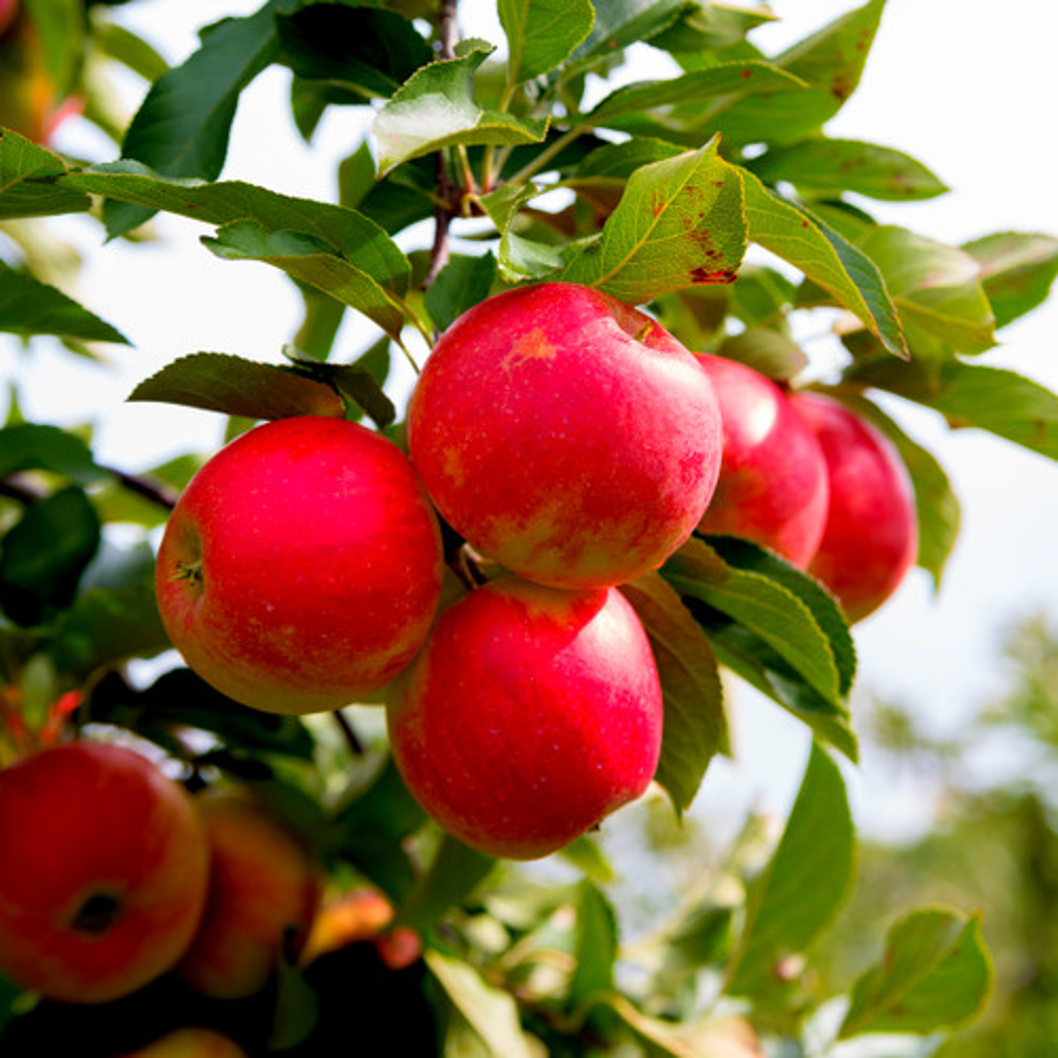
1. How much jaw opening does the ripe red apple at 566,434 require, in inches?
The ripe red apple at 566,434 has a width of 2.7 inches.
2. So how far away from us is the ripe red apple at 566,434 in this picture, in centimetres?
The camera is separated from the ripe red apple at 566,434 by 36.4 centimetres.
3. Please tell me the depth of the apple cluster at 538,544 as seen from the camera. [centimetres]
The estimated depth of the apple cluster at 538,544 from the camera is 37.3 centimetres.
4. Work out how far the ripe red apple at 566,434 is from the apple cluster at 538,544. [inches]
The distance from the ripe red apple at 566,434 to the apple cluster at 538,544 is 1.0 inches.
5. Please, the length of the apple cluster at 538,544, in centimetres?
The physical length of the apple cluster at 538,544 comes to roughly 16.6 centimetres.
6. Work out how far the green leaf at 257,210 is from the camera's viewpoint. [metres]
The estimated depth of the green leaf at 257,210 from the camera is 0.382 metres.
